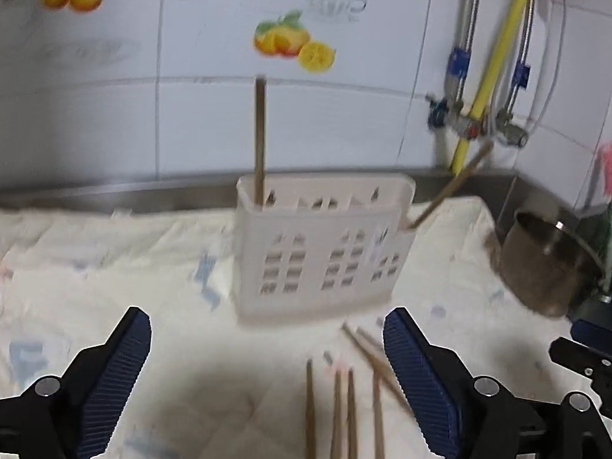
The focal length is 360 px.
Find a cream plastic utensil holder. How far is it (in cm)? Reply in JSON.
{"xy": [327, 244], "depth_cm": 32.4}
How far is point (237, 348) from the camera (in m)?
0.34
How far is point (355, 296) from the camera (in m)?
0.38
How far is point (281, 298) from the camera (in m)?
0.35
